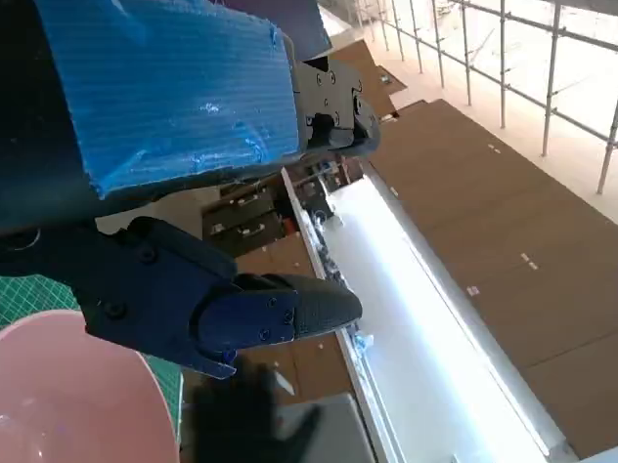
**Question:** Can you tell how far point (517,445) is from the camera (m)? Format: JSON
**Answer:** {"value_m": 1.718}

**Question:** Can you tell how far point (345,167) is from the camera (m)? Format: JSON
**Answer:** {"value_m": 3.809}

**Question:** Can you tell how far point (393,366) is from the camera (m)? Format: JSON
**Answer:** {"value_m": 2.222}

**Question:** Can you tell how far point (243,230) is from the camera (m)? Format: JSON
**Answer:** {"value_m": 3.165}

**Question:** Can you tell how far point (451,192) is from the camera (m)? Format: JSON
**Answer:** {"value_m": 2.696}

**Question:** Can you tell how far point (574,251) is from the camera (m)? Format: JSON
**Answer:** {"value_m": 2.032}

